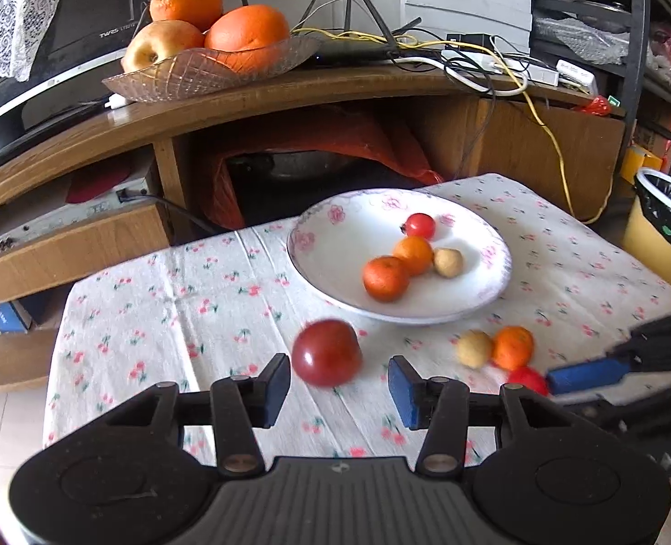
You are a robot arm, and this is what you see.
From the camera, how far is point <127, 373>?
~7.7 inches.
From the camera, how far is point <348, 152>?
~16.0 inches.
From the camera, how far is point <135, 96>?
~9.5 inches.
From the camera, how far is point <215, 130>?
~16.3 inches.
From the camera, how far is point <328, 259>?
~11.2 inches.
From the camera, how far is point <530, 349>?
~7.6 inches.
